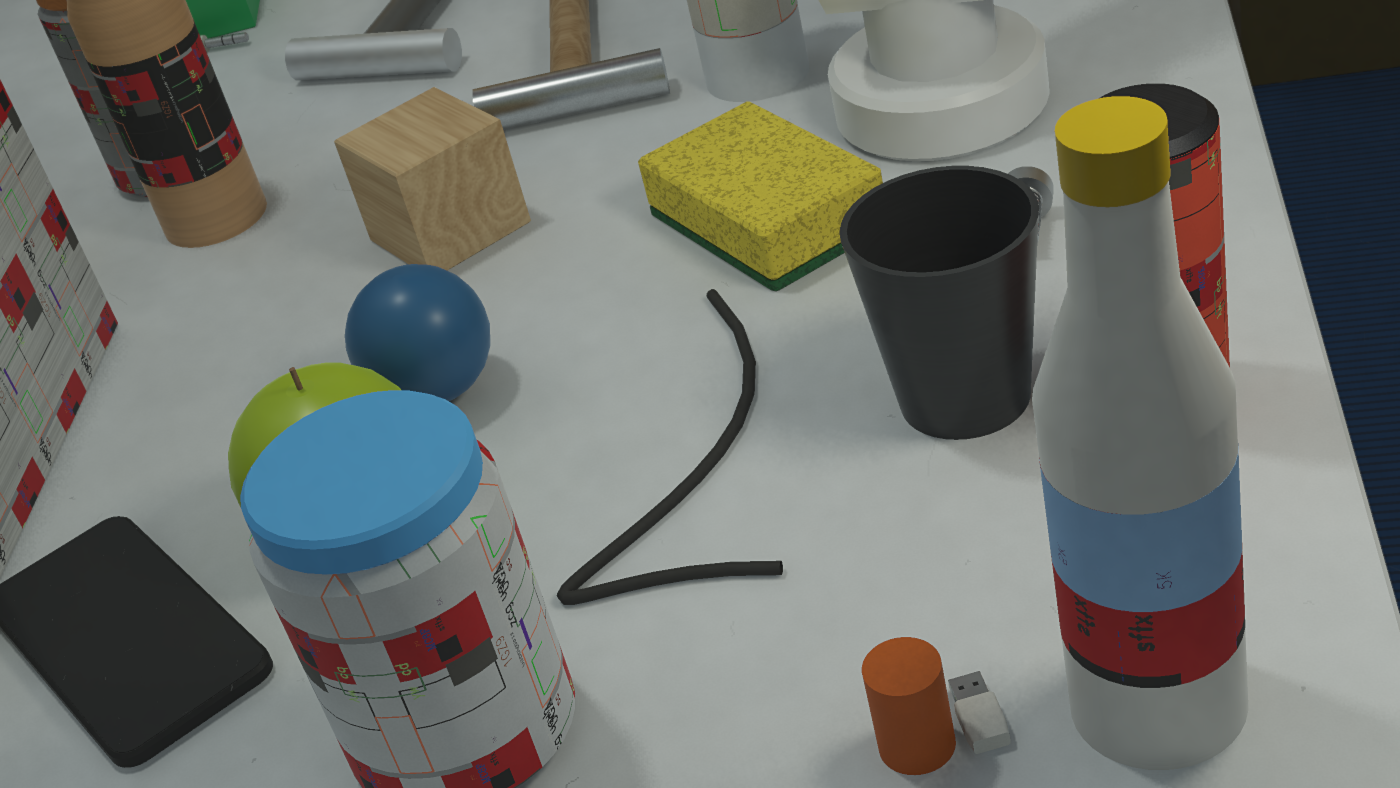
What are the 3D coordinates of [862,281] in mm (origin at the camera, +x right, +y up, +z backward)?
(64, 45, -738)

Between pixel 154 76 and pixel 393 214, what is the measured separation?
0.151 metres

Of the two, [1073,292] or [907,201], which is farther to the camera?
[907,201]

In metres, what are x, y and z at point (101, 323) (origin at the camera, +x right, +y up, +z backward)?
(-0.312, 0.037, -0.972)

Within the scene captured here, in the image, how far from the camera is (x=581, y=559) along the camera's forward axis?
0.765 metres

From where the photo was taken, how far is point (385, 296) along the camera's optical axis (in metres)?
0.834

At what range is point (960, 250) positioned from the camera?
0.788 m

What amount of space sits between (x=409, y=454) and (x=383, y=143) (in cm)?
37.2

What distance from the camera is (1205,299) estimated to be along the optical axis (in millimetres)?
716

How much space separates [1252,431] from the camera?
743 mm

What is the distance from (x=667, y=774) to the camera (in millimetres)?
664

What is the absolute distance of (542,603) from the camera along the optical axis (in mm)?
667

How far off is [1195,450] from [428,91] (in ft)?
1.845

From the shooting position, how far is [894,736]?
2.069 feet

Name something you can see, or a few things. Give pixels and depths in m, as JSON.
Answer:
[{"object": "bottle", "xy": [1139, 461], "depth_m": 0.540}, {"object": "phone", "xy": [129, 640], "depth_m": 0.770}]

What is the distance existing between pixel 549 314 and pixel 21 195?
10.36 inches

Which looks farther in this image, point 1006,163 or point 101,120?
point 101,120

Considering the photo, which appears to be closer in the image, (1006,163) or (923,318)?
(923,318)
